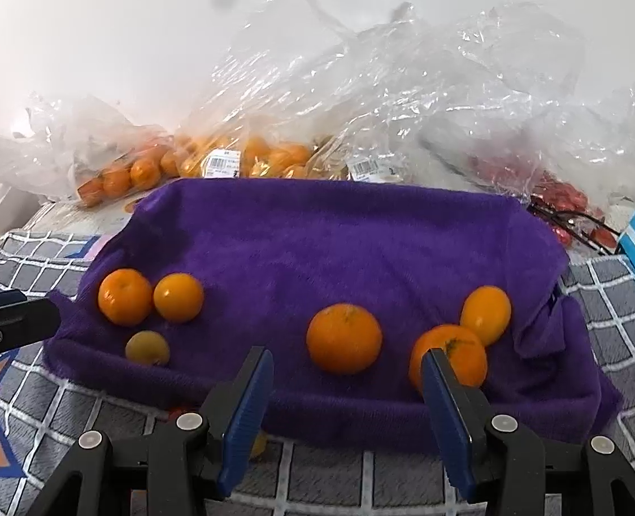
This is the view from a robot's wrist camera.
Operator: Find the distance between the point at (x=244, y=317) and the camera. Answer in a sentence.
Robot: The camera depth at the point at (x=244, y=317) is 230 mm.
Operator: What is the distance between the point at (x=244, y=317) and the oval yellow-orange fruit @ (x=487, y=313), measured point to point? Answer in a sentence.
Robot: The Euclidean distance from the point at (x=244, y=317) to the oval yellow-orange fruit @ (x=487, y=313) measures 156 mm.
Operator: Which one is deeper in the image, the point at (x=154, y=50) or the oval yellow-orange fruit @ (x=487, y=313)? Answer in a sentence.
Robot: Of the pair the oval yellow-orange fruit @ (x=487, y=313) and the point at (x=154, y=50), the one farther out is the point at (x=154, y=50).
Operator: The point at (x=344, y=324) closer than the point at (x=521, y=294)? Reply YES or NO.
Robot: YES
